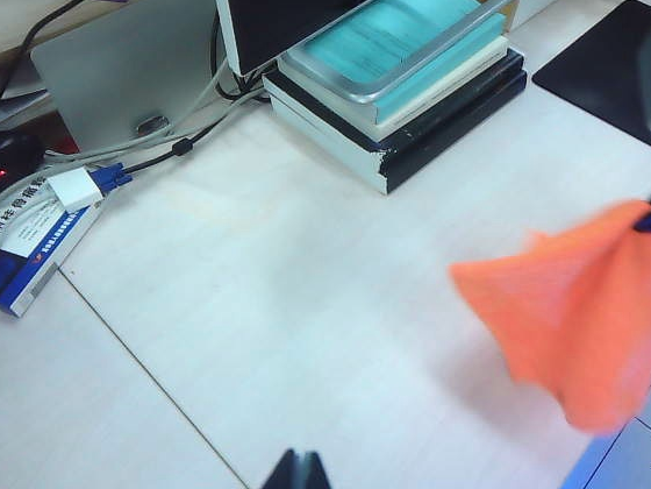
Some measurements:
**Question:** Tell me: the black mat at (603,66) or the rag at (576,306), which is nearer the camera?
**Answer:** rag

**Question:** More than 30 centimeters between the camera and the spot at (116,14)?
**Answer:** yes

**Question:** Quick sanity check: the spot at (317,242) more than 37 centimeters out from the camera?
**Answer:** yes

**Question:** Which is closer to where the photo was taken from, the spot at (373,241) or the spot at (266,447)?
**Answer:** spot at (266,447)

**Question:** What is the direct line distance between the spot at (373,241) and the rag at (576,306) in cm? Roughly is fine. Leave out the unit.
**Answer:** 26

**Question:** Which sits further from the lens, the spot at (626,12) or the spot at (355,84)?
**Answer:** spot at (626,12)

**Question:** Could you estimate how far the spot at (523,423) is from the camera in cm? Roughly is fine. Leave out the unit.
**Answer:** 47

**Question:** Can you measure the spot at (116,14) to the black mat at (603,66) in cm? Roughly is fine. Leave out the unit.
**Answer:** 66

